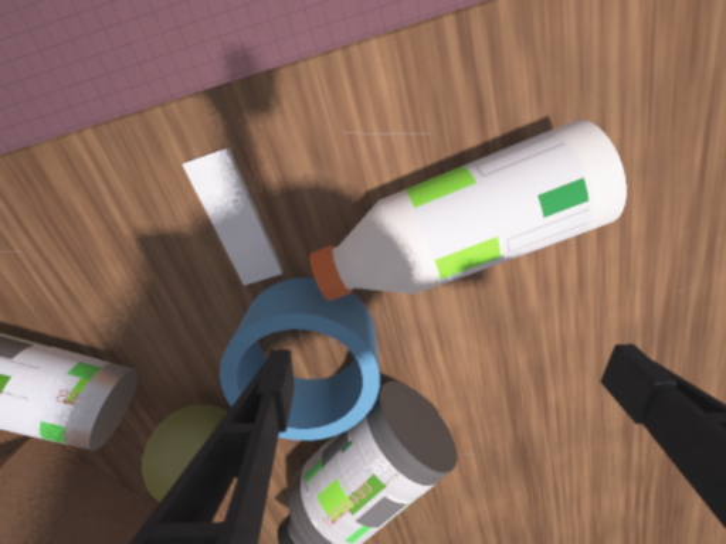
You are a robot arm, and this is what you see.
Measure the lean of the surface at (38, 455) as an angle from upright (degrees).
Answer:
0 deg
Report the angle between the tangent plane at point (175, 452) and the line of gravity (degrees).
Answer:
39 deg
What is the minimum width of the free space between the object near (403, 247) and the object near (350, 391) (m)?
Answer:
0.003 metres
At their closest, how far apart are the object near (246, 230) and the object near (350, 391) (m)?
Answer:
0.007 metres
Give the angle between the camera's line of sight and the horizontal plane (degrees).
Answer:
66 deg
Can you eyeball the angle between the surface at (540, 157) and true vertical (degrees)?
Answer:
37 deg
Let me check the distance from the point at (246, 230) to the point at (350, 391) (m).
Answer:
0.126 metres
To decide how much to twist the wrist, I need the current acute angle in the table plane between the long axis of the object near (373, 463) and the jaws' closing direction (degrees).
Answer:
52 deg
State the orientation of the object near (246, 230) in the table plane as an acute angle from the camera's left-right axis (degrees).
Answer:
72 deg
